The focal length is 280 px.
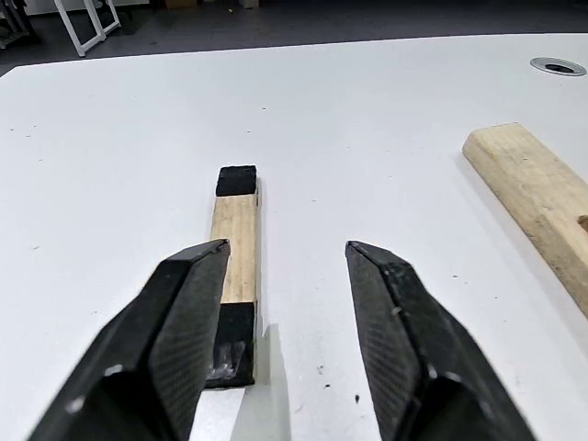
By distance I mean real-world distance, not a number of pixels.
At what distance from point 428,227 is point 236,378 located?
0.429 ft

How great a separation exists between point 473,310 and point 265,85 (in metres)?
0.285

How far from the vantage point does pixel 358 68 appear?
327mm

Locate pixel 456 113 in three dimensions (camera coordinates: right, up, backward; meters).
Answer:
(0.145, 0.110, -0.251)

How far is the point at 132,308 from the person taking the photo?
0.061 m

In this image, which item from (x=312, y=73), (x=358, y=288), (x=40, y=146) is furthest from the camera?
(x=312, y=73)

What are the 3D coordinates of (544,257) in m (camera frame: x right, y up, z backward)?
(0.131, -0.012, -0.146)

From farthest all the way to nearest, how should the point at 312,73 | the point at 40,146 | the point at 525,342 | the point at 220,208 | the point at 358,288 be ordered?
the point at 312,73
the point at 40,146
the point at 220,208
the point at 525,342
the point at 358,288

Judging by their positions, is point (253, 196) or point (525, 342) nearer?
point (525, 342)

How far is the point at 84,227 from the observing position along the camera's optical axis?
0.173 metres

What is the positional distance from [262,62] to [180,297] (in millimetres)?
362

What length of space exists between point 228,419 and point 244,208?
102mm

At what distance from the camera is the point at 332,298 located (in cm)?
13.7

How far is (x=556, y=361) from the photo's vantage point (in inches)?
4.46

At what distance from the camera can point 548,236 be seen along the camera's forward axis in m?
0.141

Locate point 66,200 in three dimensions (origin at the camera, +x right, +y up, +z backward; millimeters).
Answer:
(-155, 23, -189)

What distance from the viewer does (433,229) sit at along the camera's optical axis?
16.3 cm

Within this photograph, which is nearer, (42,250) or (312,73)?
(42,250)

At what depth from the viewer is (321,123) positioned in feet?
0.808

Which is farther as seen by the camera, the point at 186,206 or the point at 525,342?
the point at 186,206

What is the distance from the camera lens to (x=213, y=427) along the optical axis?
0.337ft

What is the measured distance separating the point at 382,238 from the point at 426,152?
0.321ft

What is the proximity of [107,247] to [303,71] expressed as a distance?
28.2 centimetres
